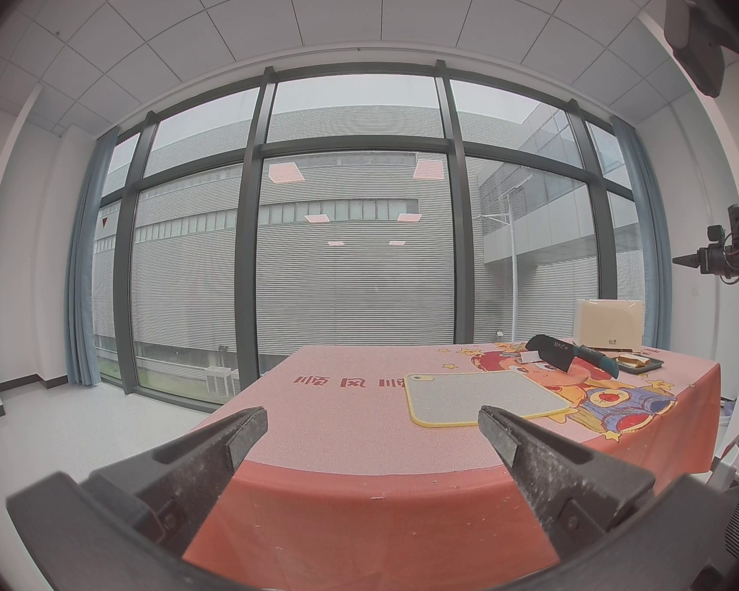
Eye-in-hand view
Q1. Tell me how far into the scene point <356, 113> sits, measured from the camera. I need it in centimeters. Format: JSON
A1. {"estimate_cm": 151}

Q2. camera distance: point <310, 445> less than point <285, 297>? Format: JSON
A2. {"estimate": true}

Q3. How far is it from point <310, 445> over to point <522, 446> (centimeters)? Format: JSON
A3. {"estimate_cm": 25}

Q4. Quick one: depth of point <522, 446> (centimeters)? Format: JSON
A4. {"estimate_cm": 6}

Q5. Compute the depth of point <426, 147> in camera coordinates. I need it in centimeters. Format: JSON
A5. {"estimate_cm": 147}

